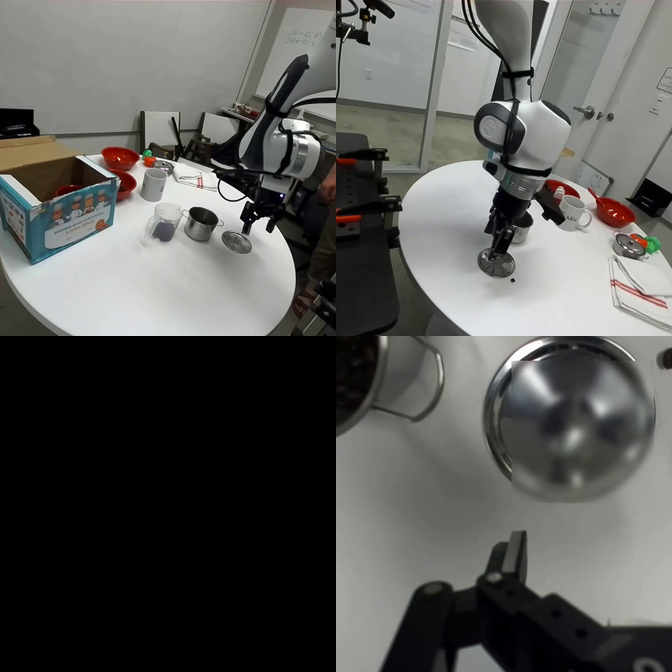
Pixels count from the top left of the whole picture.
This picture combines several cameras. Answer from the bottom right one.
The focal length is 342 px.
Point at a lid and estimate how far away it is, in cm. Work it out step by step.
Location: (570, 414)
Endpoints: (483, 418), (655, 418)
Span in the image = 655 - 483 = 172 px
True span ≈ 10.2 cm
Distance from the camera = focal length * true span / span in the image = 342 * 10.2 / 172 = 20.3 cm
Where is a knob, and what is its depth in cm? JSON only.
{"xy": [573, 437], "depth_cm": 20.3}
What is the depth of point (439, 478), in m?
0.222
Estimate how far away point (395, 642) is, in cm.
8.5
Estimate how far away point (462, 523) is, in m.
0.239
